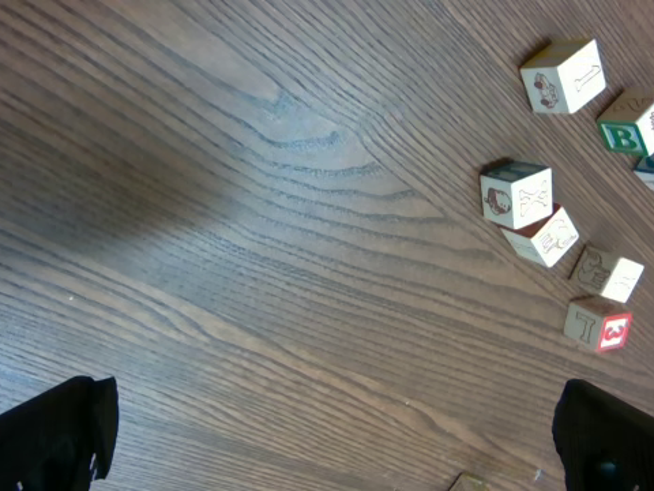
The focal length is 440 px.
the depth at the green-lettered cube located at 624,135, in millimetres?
Roughly 294 mm.
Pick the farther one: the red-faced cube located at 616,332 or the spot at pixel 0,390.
The red-faced cube located at 616,332.
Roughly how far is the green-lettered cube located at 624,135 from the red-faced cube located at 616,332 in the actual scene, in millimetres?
Roughly 147 mm.
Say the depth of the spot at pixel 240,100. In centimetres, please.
Roughly 21.7 cm.
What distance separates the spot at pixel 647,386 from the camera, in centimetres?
Roughly 43.8 cm.
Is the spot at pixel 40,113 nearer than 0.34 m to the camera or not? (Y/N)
Y.
